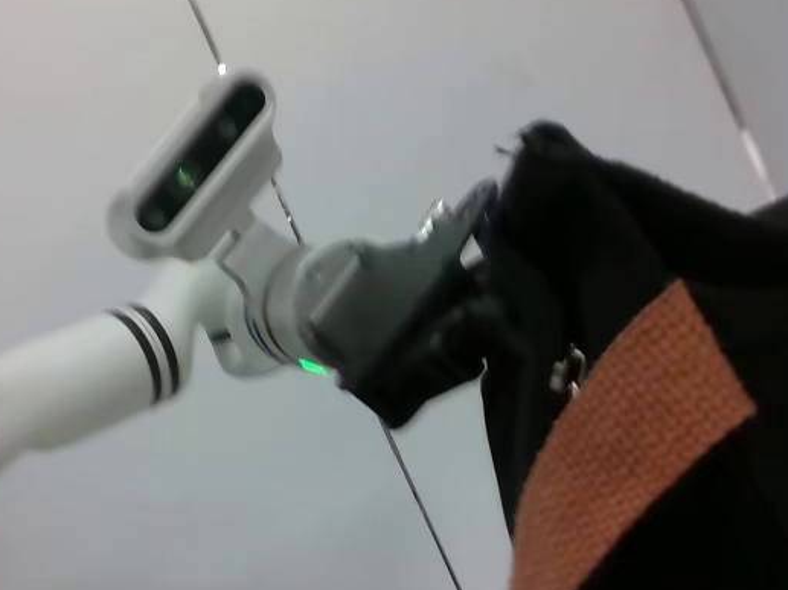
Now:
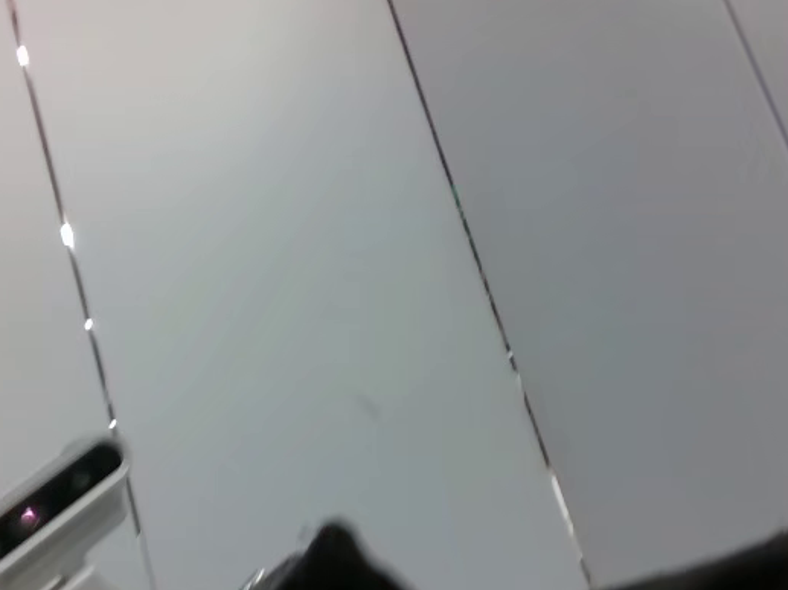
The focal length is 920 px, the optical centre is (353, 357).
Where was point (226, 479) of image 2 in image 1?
[385, 177]
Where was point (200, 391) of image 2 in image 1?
[341, 85]
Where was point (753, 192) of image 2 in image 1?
out of view
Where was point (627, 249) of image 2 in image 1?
out of view
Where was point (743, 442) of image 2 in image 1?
out of view
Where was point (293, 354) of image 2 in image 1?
[435, 25]
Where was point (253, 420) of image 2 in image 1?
[403, 108]
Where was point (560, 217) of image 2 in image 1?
out of view
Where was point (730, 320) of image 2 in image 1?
out of view
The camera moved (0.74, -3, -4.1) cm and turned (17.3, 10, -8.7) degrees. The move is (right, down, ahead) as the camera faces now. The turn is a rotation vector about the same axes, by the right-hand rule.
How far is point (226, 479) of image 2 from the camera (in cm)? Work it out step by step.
Match in image 1: (385, 177)
Lens distortion: small
Without the rotation = (385, 177) rotated by (-17.3, -10, 8.7) degrees = (229, 451)
Shift in y = 451 - 479 = -28 px
Pixels from centre = 451 - 357 = 94 px
Depth = (focal length × move down - pixels from centre × move ahead) / shift = (920 × (-3) - 94 × (-4.1)) / (-28) = (-2760 - (-385.4)) / (-28) = -2374.6 / (-28) = 84.8 cm
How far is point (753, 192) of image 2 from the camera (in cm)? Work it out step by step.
Match in image 1: out of view, so can't triangulate
Depth by eye ≈ 71.0 cm
